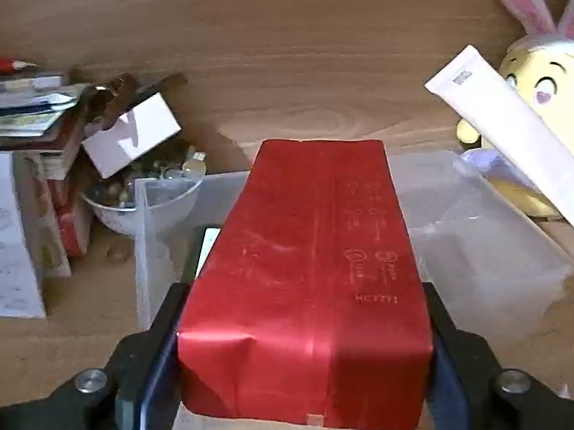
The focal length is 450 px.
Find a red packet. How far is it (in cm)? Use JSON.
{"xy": [305, 322], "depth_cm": 9.3}
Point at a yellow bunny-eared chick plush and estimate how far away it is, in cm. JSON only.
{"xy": [568, 82], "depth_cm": 35.1}
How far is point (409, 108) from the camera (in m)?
0.468
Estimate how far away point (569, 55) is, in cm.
35.9
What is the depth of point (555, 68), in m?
0.360
